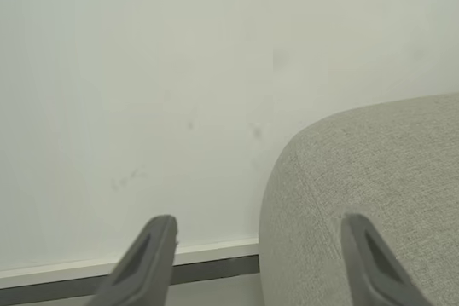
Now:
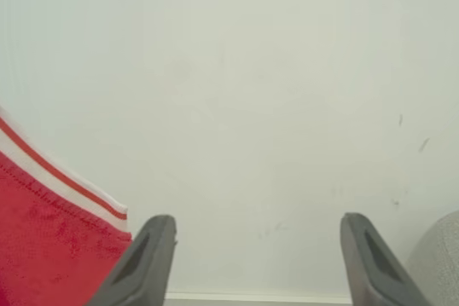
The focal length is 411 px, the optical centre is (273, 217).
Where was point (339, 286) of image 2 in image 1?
[201, 234]
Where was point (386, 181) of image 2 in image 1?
[239, 103]
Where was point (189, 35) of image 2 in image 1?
out of view
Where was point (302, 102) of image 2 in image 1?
[125, 9]
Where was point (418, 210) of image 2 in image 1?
[277, 135]
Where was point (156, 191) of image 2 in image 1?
out of view
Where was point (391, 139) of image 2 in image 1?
[237, 52]
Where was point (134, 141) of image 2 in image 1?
out of view
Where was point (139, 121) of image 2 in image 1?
out of view
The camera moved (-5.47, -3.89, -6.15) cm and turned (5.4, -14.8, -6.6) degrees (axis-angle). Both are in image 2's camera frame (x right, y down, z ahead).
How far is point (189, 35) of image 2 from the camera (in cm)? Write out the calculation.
Match in image 1: out of view, so can't triangulate
Estimated depth ≈ 52.3 cm
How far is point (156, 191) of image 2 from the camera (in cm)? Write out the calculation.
Match in image 1: out of view, so can't triangulate
Estimated depth ≈ 64.1 cm
